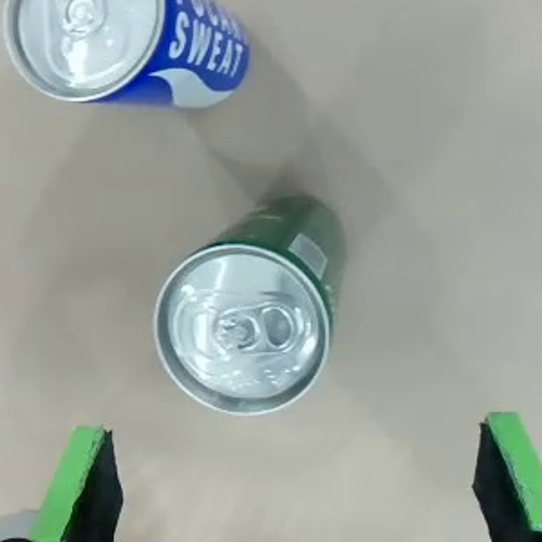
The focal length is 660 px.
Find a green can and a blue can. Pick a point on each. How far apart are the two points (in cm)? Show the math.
Green can: pixel (246, 313), depth ≈ 18.6 cm
Blue can: pixel (105, 24), depth ≈ 17.6 cm
Gap in the image plane ≈ 9.3 cm
Depth gap = 18.6 - 17.6 = 1.0 cm
Distance = √(gap in the image plane² + depth gap²) = √(9.3² + 1.0²) = 9.4 cm
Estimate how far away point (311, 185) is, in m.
0.306
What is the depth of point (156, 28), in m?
0.174
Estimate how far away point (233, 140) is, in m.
0.306
